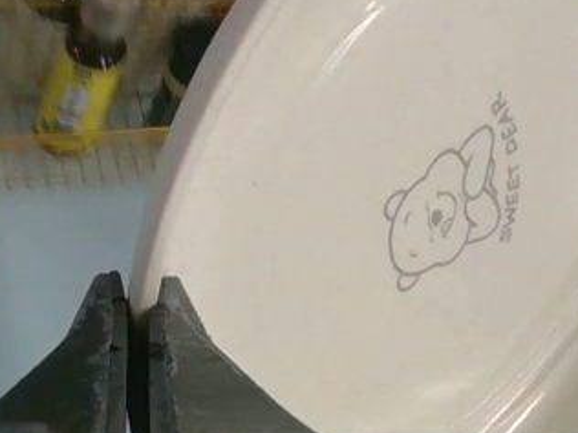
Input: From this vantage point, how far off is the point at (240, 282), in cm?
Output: 15.7 cm
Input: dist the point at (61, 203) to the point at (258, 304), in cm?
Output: 42.1 cm
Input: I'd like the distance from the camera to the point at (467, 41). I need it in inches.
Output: 7.0 in
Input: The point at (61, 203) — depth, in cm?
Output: 55.2 cm
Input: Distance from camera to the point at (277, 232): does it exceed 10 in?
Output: nope
